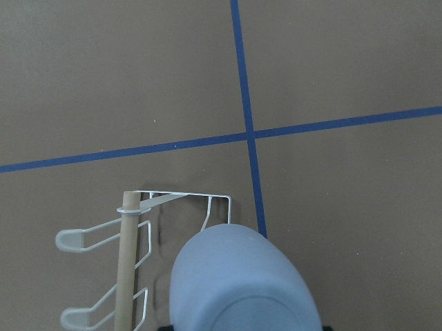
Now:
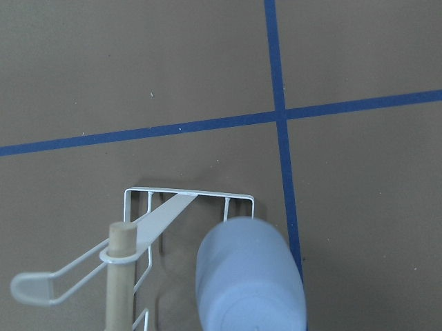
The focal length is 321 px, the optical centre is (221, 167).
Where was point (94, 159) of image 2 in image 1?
[110, 169]
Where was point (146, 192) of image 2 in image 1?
[148, 193]
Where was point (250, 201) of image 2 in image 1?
[227, 199]
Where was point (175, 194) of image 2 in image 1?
[170, 193]
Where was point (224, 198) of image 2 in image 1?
[207, 197]
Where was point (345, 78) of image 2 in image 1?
[296, 108]
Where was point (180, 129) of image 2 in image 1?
[175, 146]
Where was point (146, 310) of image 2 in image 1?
[145, 288]
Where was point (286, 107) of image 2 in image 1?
[254, 130]
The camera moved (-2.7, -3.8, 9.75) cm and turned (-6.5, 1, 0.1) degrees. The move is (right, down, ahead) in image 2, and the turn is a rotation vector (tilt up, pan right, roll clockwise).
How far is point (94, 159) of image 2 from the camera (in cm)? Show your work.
Match in image 1: (110, 169)
Lens distortion: small
Corrected for the turn = (110, 169) rotated by (6.5, -1, -0.1) degrees = (103, 133)
Shift in y = 133 - 159 = -26 px
Pixels from centre = 133 - 167 = -34 px
Depth = (focal length * move down - pixels from centre * move ahead) / shift = (321 * (-3.8) - (-34) * 9.75) / (-26) = (-1219.8 - (-331.5)) / (-26) = -888.3 / (-26) = 34.2 cm
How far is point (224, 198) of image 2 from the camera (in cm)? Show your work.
Match in image 1: (207, 197)
Lens distortion: small
Corrected for the turn = (207, 197) rotated by (6.5, -1, -0.1) degrees = (201, 161)
Shift in y = 161 - 198 = -37 px
Pixels from centre = 161 - 167 = -6 px
Depth = (focal length * move down - pixels from centre * move ahead) / shift = (321 * (-3.8) - (-6) * 9.75) / (-37) = (-1219.8 - (-58.5)) / (-37) = -1161.3 / (-37) = 31.4 cm
